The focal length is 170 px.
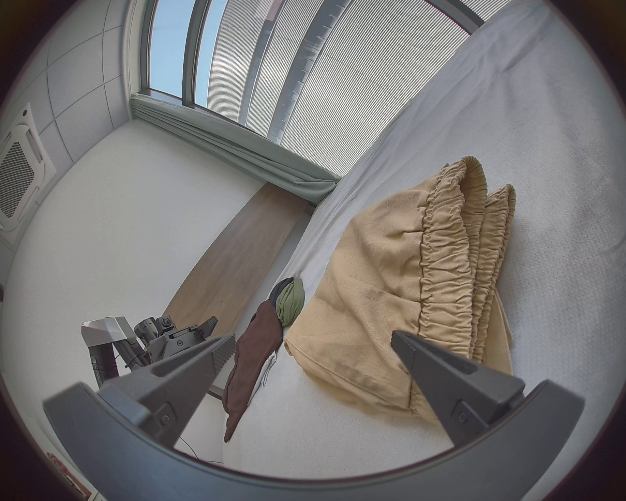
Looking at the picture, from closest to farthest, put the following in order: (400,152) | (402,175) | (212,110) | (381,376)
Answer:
(381,376) → (402,175) → (400,152) → (212,110)

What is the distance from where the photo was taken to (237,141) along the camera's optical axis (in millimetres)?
1070

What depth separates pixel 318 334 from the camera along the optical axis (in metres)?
0.171

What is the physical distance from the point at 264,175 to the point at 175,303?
1049mm

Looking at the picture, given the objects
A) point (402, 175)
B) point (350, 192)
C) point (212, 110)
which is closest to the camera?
point (402, 175)

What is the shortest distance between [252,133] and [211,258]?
90.6 centimetres

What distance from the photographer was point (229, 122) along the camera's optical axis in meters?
1.024

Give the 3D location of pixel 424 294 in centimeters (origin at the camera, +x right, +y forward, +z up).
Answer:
(7.9, 10.4, -3.0)

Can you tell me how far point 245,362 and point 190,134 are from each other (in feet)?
5.690

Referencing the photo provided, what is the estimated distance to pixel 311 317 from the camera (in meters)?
0.200

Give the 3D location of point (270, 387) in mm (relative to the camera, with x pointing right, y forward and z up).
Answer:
(-86, 284, -281)

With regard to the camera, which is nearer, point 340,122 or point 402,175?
point 402,175

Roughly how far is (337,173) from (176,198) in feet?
3.963

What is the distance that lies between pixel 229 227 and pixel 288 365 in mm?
1005

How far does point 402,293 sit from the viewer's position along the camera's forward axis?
120mm

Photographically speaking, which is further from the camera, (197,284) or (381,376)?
(197,284)

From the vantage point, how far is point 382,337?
0.112 meters

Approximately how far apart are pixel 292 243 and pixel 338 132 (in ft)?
2.644

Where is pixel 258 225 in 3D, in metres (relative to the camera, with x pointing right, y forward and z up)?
(-0.373, 1.139, 0.178)

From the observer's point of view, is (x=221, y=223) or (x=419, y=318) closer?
(x=419, y=318)

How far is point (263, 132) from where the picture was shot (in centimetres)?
107.8

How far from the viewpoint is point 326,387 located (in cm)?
14.4

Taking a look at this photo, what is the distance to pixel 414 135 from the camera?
1.039ft
